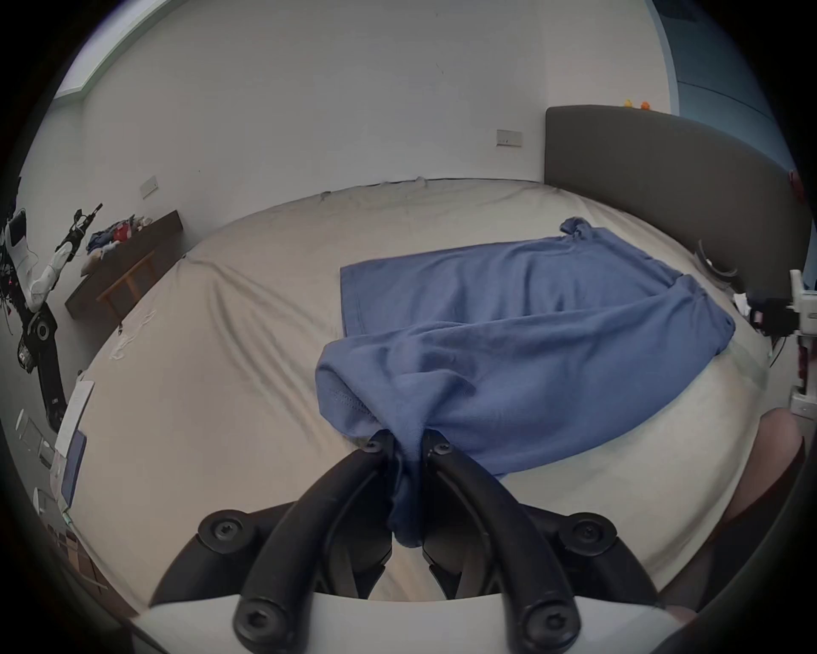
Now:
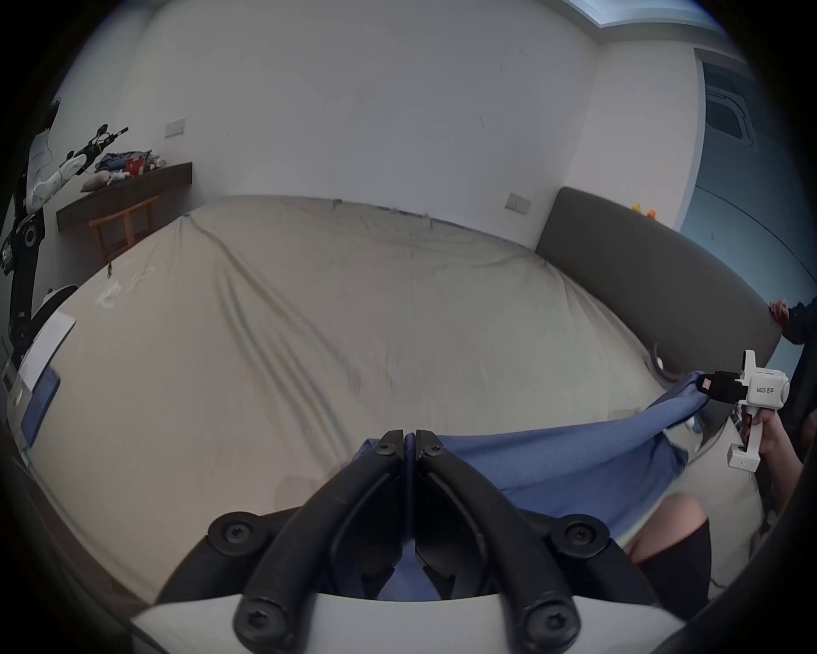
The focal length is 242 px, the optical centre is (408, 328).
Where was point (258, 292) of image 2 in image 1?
[244, 293]
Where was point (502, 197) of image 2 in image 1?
[490, 137]
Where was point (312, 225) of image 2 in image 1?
[300, 219]
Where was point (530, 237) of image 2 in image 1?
[535, 169]
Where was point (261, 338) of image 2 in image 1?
[245, 334]
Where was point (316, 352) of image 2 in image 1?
[302, 331]
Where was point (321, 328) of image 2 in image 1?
[309, 304]
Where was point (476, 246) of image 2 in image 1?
[479, 189]
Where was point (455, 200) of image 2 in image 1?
[444, 153]
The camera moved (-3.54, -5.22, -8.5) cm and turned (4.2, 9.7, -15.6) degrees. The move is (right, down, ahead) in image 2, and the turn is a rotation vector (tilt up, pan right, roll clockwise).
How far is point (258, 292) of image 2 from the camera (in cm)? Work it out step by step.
Same point in image 1: (244, 293)
Lens distortion: too large to triangulate
Depth ≈ 40.0 cm
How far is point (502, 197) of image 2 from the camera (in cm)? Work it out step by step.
Same point in image 1: (490, 137)
Lens distortion: too large to triangulate
Depth ≈ 125.1 cm
